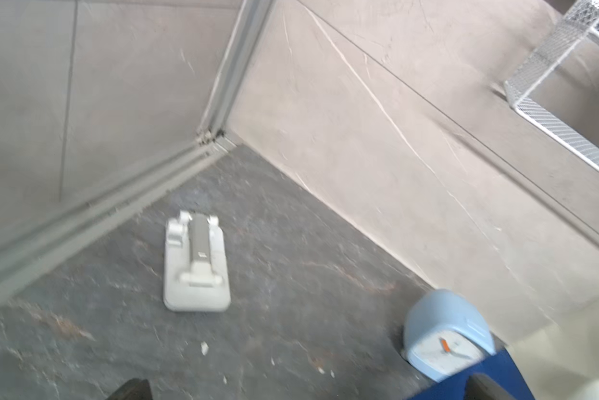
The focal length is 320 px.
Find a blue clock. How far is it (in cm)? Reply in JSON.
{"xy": [447, 332], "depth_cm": 39.3}
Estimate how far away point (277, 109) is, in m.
0.580
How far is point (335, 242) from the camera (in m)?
0.523
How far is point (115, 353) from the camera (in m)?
0.271
